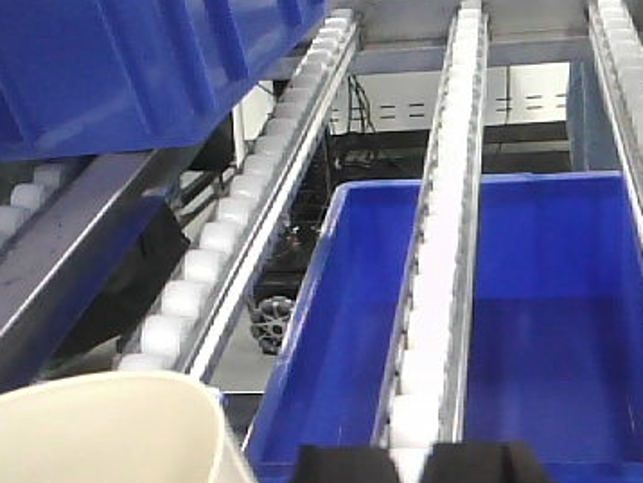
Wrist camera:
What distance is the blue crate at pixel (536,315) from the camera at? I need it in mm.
979 millimeters
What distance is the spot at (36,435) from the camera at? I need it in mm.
277 millimeters
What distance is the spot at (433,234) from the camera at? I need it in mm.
542 millimeters
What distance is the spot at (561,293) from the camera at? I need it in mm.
1009 millimeters
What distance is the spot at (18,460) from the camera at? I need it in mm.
279 millimeters
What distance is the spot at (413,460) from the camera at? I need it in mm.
387 millimeters
